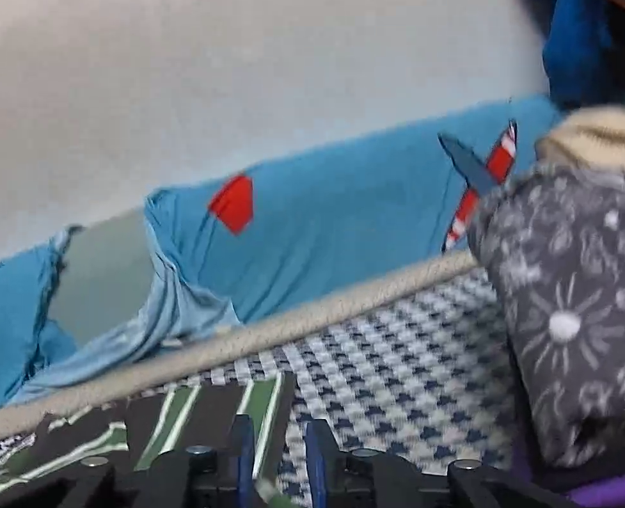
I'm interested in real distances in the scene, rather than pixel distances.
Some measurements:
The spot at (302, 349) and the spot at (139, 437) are 0.176 metres apart.
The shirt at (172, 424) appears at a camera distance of 0.362 metres.
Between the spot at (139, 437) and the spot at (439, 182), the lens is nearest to the spot at (139, 437).
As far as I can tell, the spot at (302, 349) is 0.455 metres from the camera.
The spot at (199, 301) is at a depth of 0.489 metres.
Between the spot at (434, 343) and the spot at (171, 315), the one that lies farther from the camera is the spot at (171, 315).
